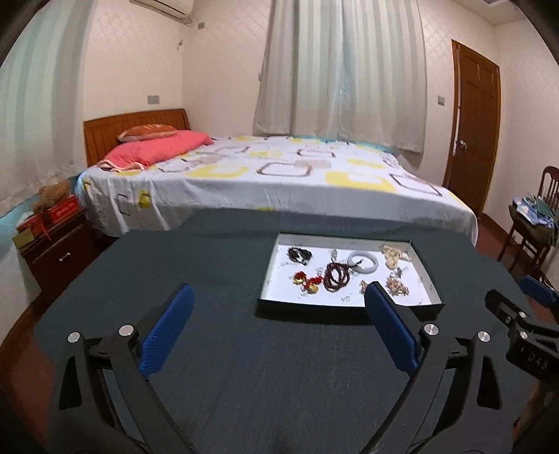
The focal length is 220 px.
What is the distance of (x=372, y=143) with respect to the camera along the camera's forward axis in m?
1.76

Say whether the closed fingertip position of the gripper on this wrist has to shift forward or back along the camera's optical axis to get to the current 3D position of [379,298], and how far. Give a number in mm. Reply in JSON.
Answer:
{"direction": "back", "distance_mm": 40}

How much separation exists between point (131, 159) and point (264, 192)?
919 mm

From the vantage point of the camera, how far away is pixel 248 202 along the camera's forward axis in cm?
73.1

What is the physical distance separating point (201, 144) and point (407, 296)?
1.71 m

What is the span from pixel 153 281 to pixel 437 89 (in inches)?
101.39

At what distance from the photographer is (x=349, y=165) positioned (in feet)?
3.17

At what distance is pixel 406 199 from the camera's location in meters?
0.63

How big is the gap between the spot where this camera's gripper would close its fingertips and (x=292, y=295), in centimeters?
24.8

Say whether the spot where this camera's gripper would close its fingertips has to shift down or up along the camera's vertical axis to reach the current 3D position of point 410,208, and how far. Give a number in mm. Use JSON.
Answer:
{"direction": "up", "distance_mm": 93}

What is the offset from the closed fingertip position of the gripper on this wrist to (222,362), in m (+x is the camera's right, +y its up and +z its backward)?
(-0.078, -0.153, -0.114)

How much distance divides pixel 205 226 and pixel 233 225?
0.274 feet

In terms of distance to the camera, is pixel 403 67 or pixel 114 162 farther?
pixel 403 67

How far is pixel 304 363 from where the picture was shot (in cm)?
24.9

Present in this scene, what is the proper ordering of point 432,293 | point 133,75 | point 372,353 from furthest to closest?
1. point 133,75
2. point 432,293
3. point 372,353

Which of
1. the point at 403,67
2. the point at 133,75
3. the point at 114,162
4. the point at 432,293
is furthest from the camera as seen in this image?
the point at 403,67

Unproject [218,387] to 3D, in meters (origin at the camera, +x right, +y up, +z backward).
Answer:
(-0.078, -0.208, -0.211)

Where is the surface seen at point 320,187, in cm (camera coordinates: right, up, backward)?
(13.2, 12.3, -68.1)

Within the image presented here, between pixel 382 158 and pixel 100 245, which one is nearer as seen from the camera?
pixel 100 245

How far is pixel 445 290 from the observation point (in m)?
0.35

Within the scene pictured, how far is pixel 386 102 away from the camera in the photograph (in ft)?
5.08

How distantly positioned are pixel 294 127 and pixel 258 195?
4.578ft

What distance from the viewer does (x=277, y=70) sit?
161.7 centimetres

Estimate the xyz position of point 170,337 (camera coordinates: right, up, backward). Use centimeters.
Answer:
(-4.9, -5.0, -7.8)

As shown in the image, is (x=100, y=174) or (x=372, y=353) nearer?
(x=372, y=353)

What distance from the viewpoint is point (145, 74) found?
129.9 cm

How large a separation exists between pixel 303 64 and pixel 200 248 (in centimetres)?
187.2
